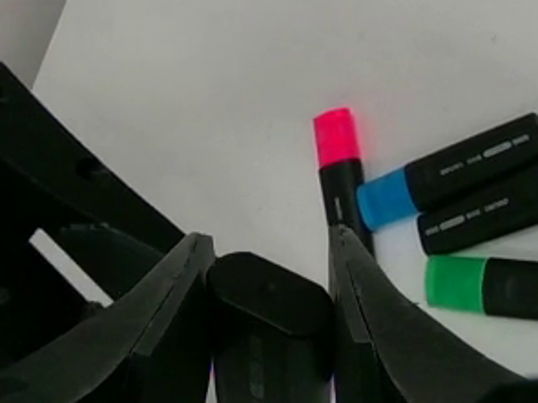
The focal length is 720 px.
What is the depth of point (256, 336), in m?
0.129
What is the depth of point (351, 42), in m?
0.439
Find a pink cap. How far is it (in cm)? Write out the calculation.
Location: (338, 143)
Edges: (330, 109), (340, 161)
Apparent span = sqrt((340 - 330)^2 + (161 - 109)^2) = 53 px
Physical span ≈ 3.2 cm
Depth = focal length * physical span / apparent span = 720 * 3.2 / 53 = 43.5 cm
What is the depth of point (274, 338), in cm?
12.6
